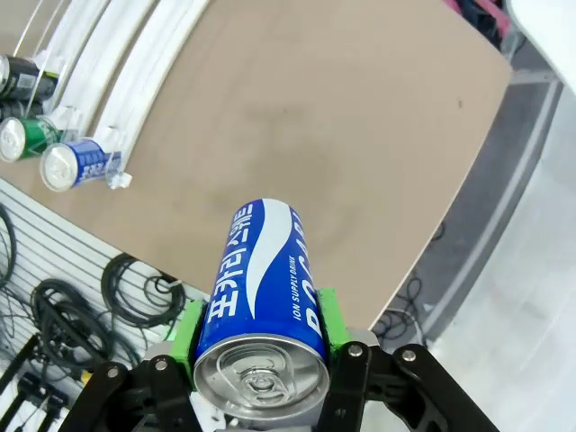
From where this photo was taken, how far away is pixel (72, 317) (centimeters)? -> 60.8
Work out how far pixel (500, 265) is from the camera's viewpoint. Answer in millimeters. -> 1417
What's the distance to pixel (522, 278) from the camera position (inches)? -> 49.0
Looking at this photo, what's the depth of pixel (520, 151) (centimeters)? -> 143.3
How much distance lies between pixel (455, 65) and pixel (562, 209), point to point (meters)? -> 1.254
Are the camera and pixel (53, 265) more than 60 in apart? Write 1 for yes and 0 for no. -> 0
